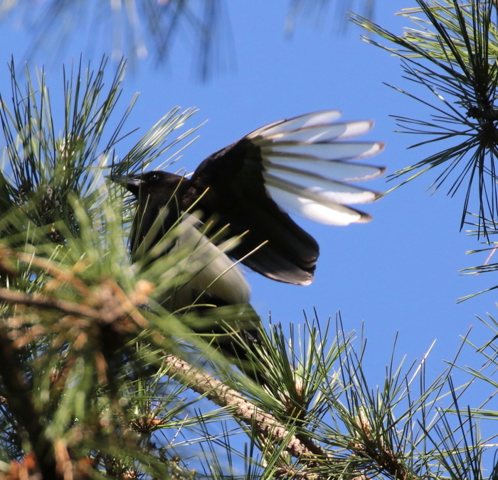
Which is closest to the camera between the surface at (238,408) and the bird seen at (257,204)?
That would be the surface at (238,408).
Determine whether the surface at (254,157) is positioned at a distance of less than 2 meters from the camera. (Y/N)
Y
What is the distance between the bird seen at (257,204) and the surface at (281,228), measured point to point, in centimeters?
Straight line: 3.7 centimeters.
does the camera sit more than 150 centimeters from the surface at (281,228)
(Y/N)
N
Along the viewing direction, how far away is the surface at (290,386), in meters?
Estimated at 0.683 meters.
